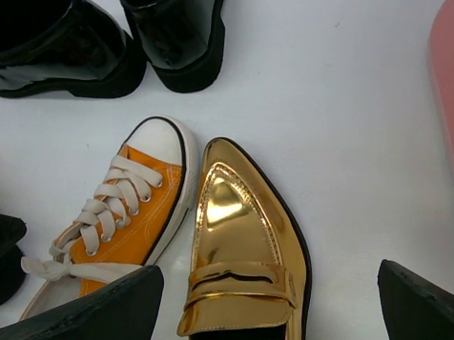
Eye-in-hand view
> Measure the gap from the fingertips to the orange sneaker near (124, 228). [cm] Answer in JSON.
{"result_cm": 23}
> What is the current distance between the fingertips and the glossy black shoe near (42, 42)? [cm] Answer in JSON.
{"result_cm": 36}
> need to line the fingers up with the shiny gold loafer near (243, 321), which way, left or right? Answer in JSON.
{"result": "left"}
